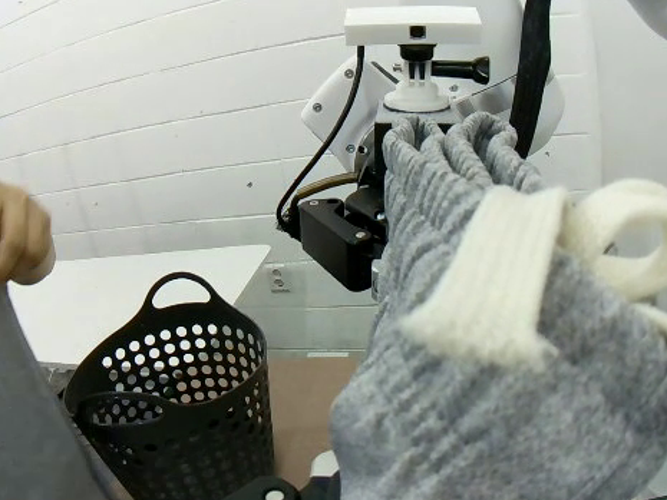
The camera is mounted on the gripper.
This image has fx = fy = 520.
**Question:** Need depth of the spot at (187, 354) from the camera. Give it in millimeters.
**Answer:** Around 669 mm.

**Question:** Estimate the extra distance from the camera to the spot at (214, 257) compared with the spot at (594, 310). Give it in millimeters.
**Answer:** My estimate is 1338 mm.

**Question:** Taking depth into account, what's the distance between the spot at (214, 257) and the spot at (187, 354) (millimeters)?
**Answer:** About 752 mm.

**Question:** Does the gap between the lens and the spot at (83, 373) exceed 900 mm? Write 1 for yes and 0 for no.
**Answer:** 0

